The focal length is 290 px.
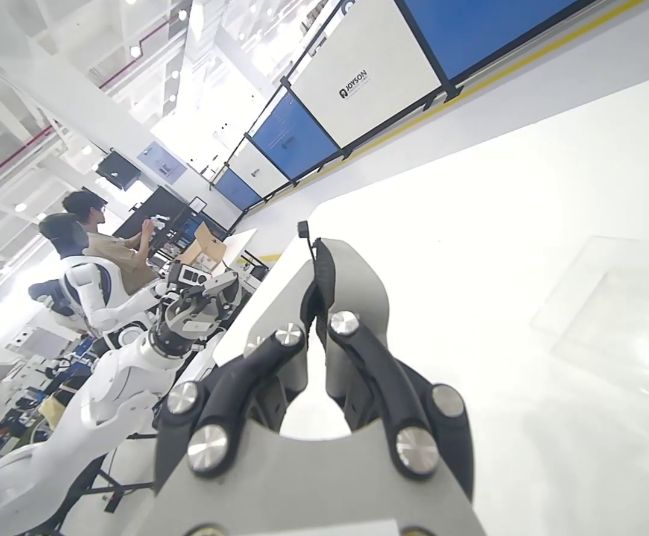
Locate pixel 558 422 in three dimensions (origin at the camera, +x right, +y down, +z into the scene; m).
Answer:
(0.171, 0.112, 0.200)

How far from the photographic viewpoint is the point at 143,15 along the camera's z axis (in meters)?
4.73

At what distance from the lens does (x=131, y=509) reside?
2.12 meters

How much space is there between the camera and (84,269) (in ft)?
4.59

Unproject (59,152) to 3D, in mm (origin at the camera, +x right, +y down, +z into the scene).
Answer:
(-4946, -2179, 4931)

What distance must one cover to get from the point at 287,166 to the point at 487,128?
10.163ft

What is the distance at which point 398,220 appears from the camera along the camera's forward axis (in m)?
0.51

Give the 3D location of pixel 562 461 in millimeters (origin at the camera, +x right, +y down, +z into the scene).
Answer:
(162, 131, 188)

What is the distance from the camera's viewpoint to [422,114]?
2384mm

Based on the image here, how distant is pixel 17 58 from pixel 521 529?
6104mm

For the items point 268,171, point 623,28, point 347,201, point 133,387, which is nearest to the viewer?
point 133,387

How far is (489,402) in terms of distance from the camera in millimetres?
238

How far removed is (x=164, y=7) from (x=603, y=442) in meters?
7.54

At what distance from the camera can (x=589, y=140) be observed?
0.32m

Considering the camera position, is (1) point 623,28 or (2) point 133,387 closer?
(2) point 133,387

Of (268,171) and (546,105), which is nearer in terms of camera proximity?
(546,105)

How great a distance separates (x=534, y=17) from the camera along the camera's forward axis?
165.7 cm

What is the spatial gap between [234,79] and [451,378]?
7162 millimetres

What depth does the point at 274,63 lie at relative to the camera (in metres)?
5.62

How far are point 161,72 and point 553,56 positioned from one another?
22.037 ft

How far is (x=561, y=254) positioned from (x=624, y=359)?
0.360ft

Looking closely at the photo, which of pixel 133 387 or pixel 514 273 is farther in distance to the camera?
pixel 133 387

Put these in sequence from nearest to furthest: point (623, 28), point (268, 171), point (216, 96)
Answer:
point (623, 28), point (268, 171), point (216, 96)
